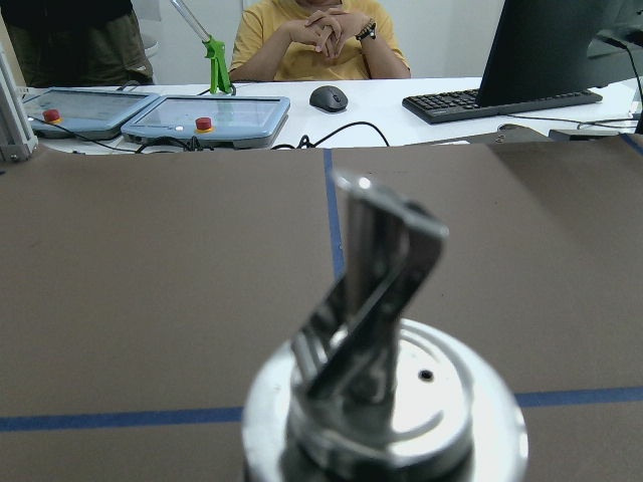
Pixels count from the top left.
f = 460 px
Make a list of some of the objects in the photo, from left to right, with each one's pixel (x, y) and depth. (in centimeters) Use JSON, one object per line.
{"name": "green desk lamp", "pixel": [215, 49], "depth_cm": 105.6}
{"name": "black computer mouse", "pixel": [329, 98], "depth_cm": 105.1}
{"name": "black wristwatch", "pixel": [369, 30], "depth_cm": 131.3}
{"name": "black keyboard", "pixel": [455, 105], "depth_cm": 101.4}
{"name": "black computer monitor", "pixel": [541, 48], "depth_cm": 62.3}

